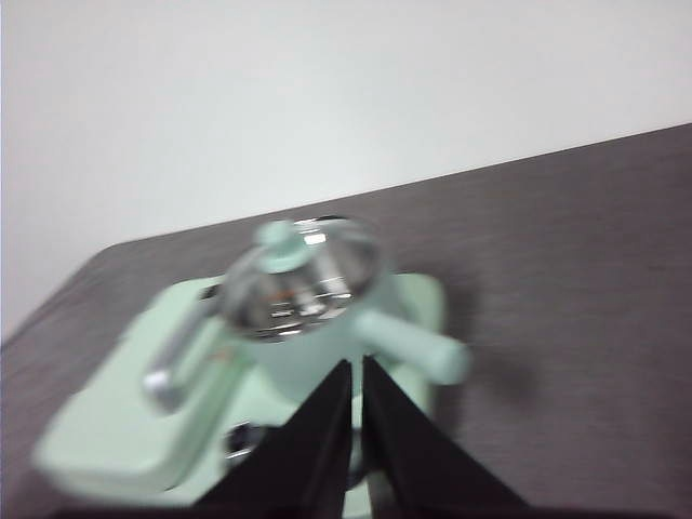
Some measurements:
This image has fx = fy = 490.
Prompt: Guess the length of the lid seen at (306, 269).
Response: 145mm

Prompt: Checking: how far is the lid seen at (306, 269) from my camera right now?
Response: 409mm

